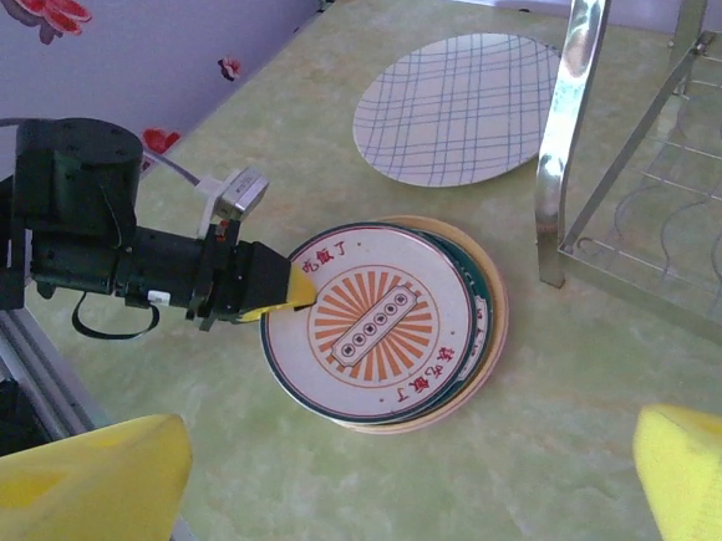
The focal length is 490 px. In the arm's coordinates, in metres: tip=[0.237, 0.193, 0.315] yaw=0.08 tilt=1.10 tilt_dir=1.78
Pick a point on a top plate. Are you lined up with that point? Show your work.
Top plate: at (374, 322)
Where the gripper would land, going straight down: below the image
Offset right in the image ~ -0.101 m
Offset up in the image ~ 0.173 m
Image right, in the arm's axes = (cos(yaw), sin(yaw)) = (cos(0.08), sin(0.08)) = (0.997, 0.080)
Image up, in the arm's axes = (-sin(yaw), cos(yaw)) = (-0.080, 0.997)
Move = offset right * image right + offset up * image up = -0.101 * (0.997, 0.080) + 0.173 * (-0.080, 0.997) = (-0.115, 0.164) m
Goal = tip + move = (0.237, 0.193) + (-0.115, 0.164) = (0.122, 0.357) m
Length of the move = sqrt((-0.115)**2 + 0.164**2) = 0.200 m
Lined up (within 0.02 m)? 0.200 >= 0.02, so no
